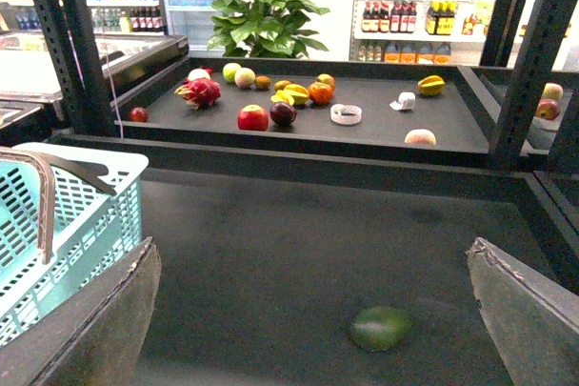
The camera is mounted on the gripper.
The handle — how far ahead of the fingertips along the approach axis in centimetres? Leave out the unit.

29.3

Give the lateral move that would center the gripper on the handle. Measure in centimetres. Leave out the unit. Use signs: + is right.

-27.3

